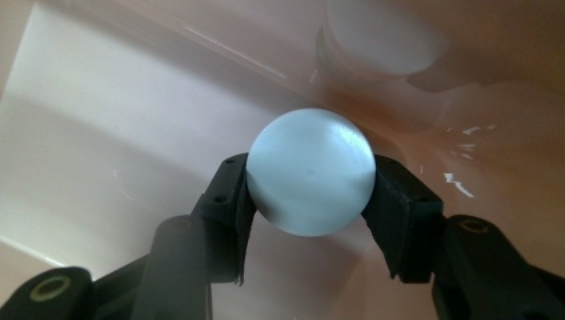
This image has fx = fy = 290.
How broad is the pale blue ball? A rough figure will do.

4 cm

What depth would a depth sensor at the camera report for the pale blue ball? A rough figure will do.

9 cm

